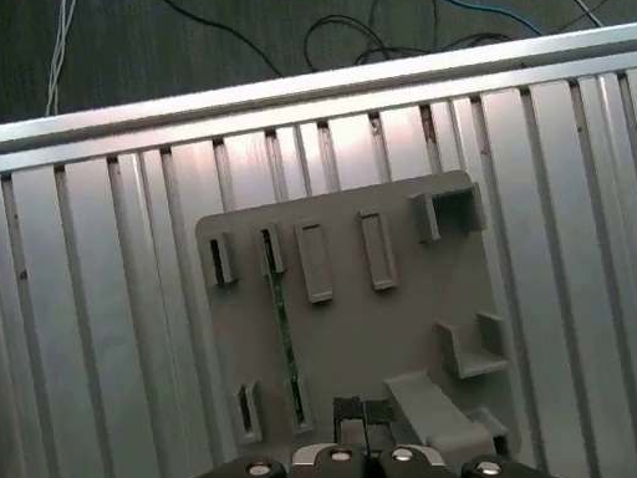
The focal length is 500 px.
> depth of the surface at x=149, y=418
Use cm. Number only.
36.6
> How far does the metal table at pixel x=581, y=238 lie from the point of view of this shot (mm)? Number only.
374
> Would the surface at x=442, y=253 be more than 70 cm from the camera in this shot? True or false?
False
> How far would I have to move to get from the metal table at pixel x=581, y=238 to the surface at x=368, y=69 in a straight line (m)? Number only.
0.210
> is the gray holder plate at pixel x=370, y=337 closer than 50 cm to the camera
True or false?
True
